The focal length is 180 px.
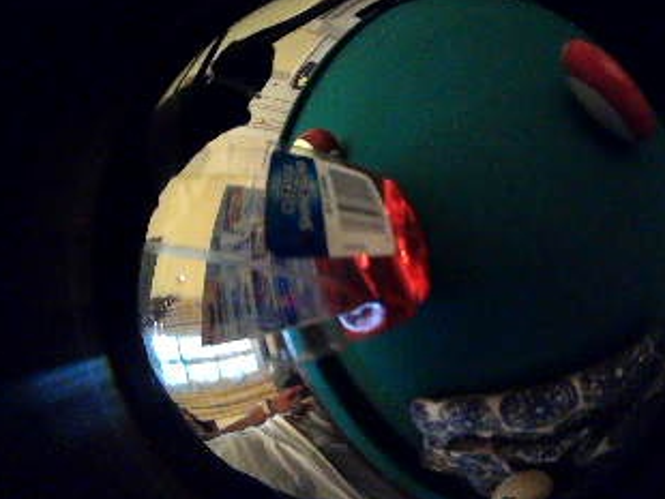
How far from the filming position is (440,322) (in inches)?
3.79

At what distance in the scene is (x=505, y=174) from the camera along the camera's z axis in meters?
0.053

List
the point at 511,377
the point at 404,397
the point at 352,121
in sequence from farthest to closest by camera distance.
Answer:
the point at 352,121 → the point at 404,397 → the point at 511,377

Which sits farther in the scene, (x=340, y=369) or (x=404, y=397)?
(x=340, y=369)

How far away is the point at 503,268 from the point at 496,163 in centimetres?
6.0

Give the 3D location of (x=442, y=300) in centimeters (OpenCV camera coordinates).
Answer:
(7.0, 3.5, 9.5)

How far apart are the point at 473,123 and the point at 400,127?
0.068 m

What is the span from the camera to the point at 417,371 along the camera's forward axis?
0.376 feet

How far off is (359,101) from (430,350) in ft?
0.930

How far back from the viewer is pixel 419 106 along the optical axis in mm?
98

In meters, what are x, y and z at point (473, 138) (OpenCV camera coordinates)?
(0.077, -0.070, 0.066)

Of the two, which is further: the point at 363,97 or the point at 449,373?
the point at 363,97

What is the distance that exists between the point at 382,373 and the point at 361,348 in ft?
0.131

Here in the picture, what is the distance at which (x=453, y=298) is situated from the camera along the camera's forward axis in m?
0.088

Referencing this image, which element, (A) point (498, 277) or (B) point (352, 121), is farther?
(B) point (352, 121)

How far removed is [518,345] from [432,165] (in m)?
0.130

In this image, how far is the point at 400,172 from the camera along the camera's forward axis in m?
0.124

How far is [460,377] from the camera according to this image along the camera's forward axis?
0.078 m

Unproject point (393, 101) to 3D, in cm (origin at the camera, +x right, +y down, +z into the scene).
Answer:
(4.5, -14.4, 12.2)

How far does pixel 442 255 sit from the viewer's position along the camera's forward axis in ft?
0.310

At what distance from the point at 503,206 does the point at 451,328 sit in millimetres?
84

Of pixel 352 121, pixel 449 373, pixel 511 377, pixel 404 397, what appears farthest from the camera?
pixel 352 121

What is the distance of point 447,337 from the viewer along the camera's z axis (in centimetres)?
9.1
